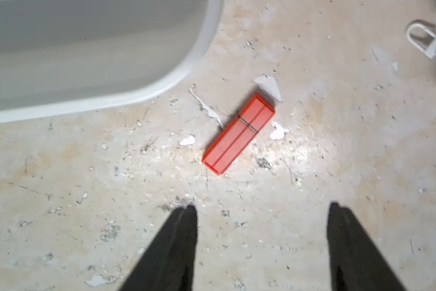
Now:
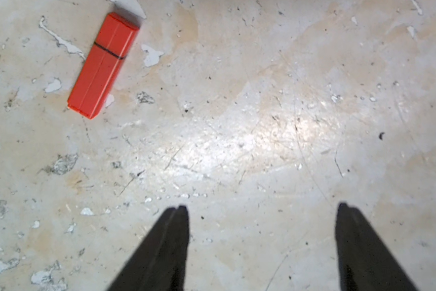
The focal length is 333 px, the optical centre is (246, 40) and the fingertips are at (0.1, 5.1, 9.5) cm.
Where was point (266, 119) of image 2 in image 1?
[361, 198]
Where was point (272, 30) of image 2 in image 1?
[383, 129]
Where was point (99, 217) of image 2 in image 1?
[199, 253]
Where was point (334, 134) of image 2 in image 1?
[414, 219]
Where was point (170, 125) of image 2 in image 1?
[279, 189]
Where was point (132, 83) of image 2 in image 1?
[256, 150]
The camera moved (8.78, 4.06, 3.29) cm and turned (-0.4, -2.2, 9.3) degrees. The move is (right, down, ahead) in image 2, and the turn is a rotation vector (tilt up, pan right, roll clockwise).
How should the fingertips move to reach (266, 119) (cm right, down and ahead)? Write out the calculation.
Match in image 1: (361, 198)
Lens distortion: small
Corrected for the turn = (361, 198) rotated by (0.4, 2.2, -9.3) degrees = (399, 176)
Disparity in x = 399 - 266 = 133 px
Pixels from centre = 399 - 246 = 153 px
Depth = (focal length × move right - pixels from centre × move ahead) / disparity = (333 × 8.78 - 153 × 3.29) / 133 = (2923.74 - 503.37) / 133 = 2420.37 / 133 = 18.2 cm
Right of the camera ≈ 1.1 cm
Down from the camera ≈ 4.0 cm
From the fingertips = (right, down, depth) - fingertips = (1.1, 4.0, 18.2) - (0.1, 5.1, 9.5) = (1.0, -1.1, 8.7) cm
If I closed now, would that point be between the fingertips? no
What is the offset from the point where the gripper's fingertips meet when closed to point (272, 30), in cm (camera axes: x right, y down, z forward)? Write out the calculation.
Match in image 1: (383, 129)
Lens distortion: small
Corrected for the turn = (383, 129) rotated by (0.4, 2.2, -9.3) degrees = (411, 103)
Disparity in x = 411 - 272 = 139 px
Pixels from centre = 411 - 246 = 165 px
Depth = (focal length × move right - pixels from centre × move ahead) / disparity = (333 × 8.78 - 165 × 3.29) / 139 = (2923.74 - 542.85) / 139 = 2380.89 / 139 = 17.1 cm
Right of the camera = (x - centre x) × depth / focal length = (272 - 246) × 17.1 / 333 = 1.3 cm
Down from the camera = (y - centre y) × depth / focal length = (30 - 40) × 17.1 / 333 = -0.5 cm
From the fingertips = (right, down, depth) - fingertips = (1.3, -0.5, 17.1) - (0.1, 5.1, 9.5) = (1.2, -5.6, 7.6) cm
If I closed now, would that point be between the fingertips? no
